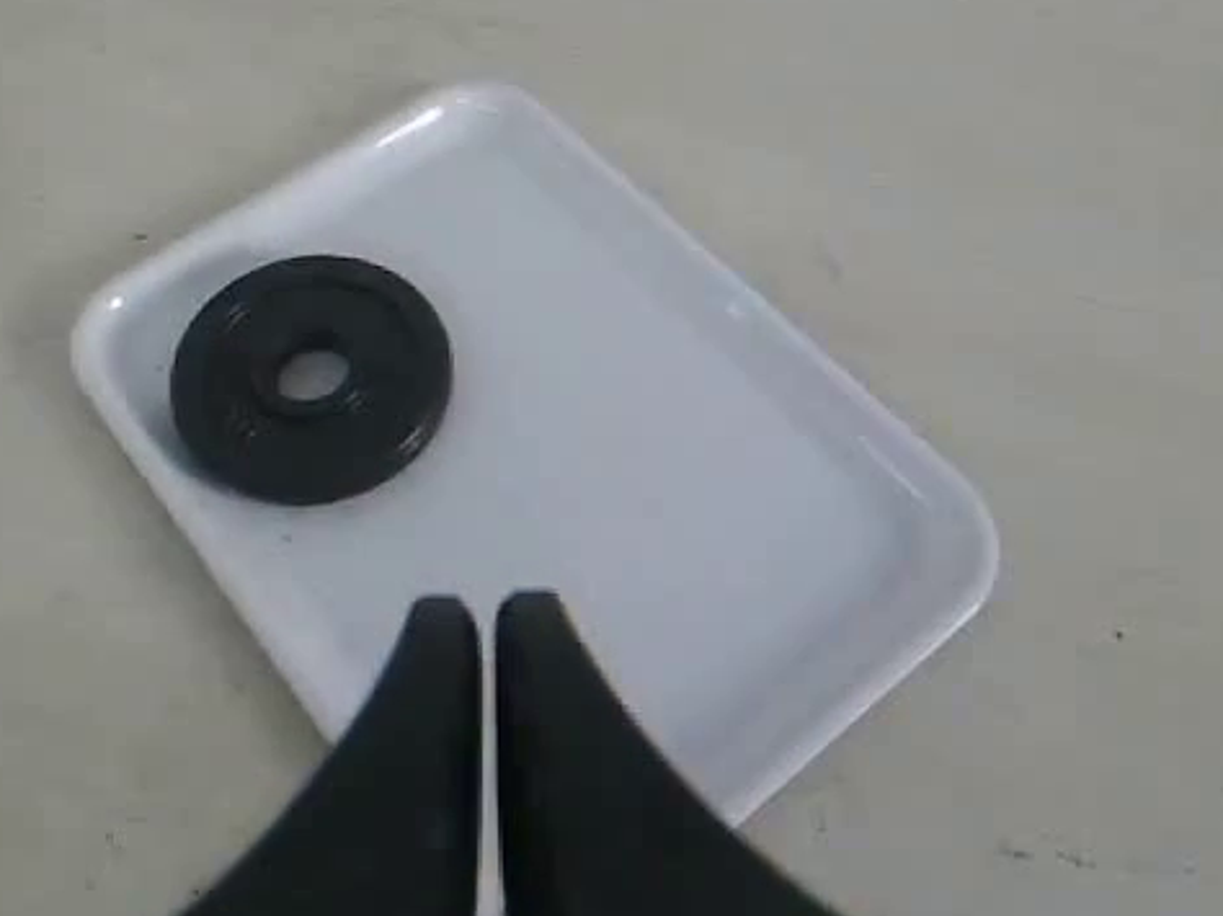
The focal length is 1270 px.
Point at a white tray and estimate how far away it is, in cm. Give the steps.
Pixel: (656, 458)
Opposite edges: (271, 192), (793, 772)
Size in pixels = sqrt((793 - 271)^2 + (772 - 192)^2) = 780 px
Actual size: about 26.1 cm
Depth = focal length * actual size / size in pixels = 1270 * 26.1 / 780 = 42.5 cm
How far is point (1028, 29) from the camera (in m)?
0.504
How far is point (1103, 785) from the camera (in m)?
0.344
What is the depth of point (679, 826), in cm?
7.8
